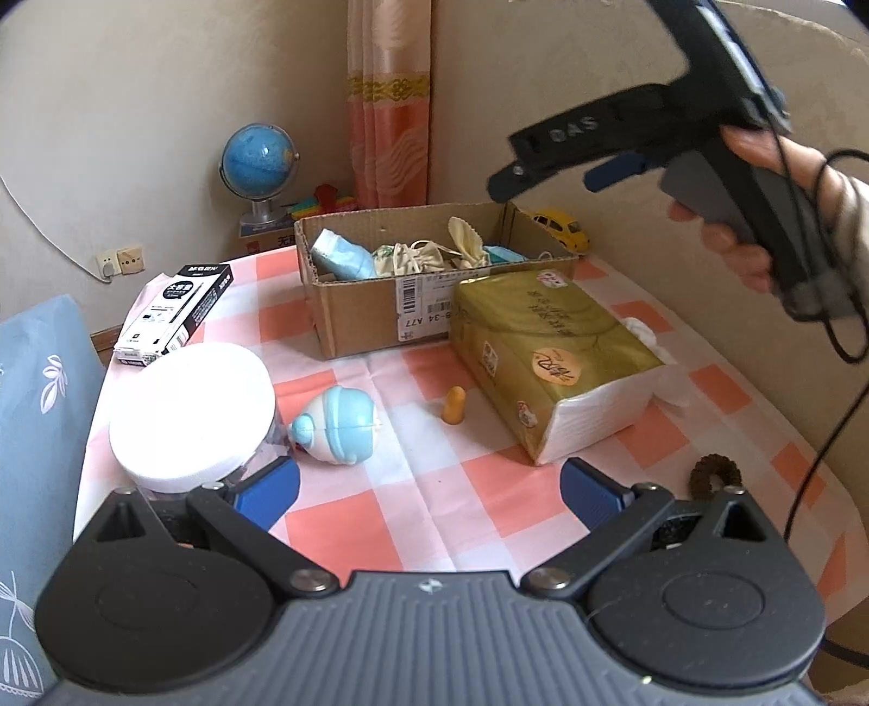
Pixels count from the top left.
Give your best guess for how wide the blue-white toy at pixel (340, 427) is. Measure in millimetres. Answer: roughly 47 millimetres
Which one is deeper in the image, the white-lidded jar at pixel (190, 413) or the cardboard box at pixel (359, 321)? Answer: The cardboard box, by depth.
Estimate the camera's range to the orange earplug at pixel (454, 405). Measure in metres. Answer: About 0.26 metres from the camera.
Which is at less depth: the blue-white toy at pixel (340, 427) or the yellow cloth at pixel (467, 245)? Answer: The blue-white toy.
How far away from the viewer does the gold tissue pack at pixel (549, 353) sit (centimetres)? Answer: The camera is 23 centimetres from the gold tissue pack at pixel (549, 353).
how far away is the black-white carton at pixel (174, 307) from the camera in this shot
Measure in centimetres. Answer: 34 centimetres or so.
